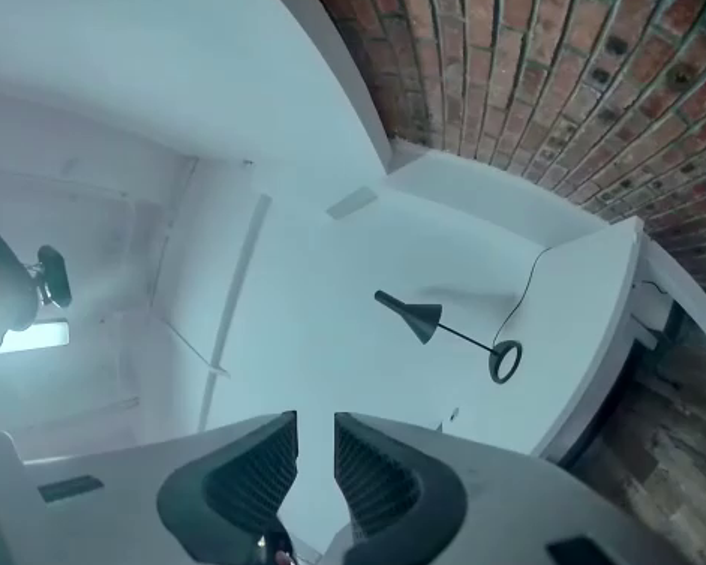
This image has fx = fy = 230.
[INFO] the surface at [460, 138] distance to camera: 24.9 in
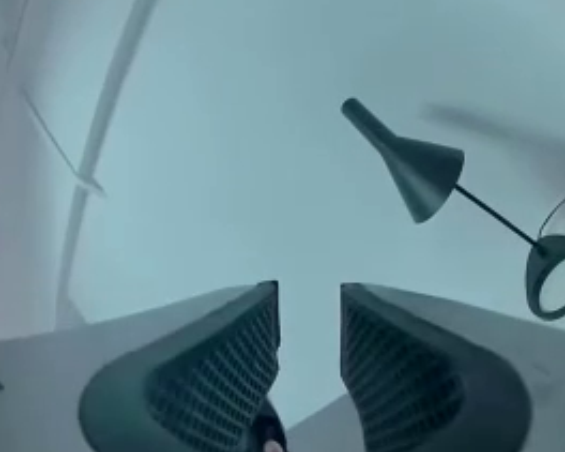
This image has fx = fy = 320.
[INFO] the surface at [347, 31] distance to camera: 25.1 in
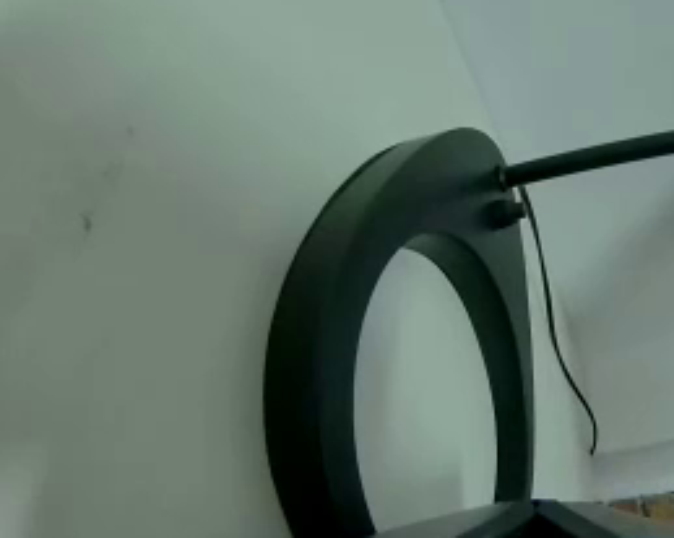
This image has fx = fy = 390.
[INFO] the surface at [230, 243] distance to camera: 3.4 in
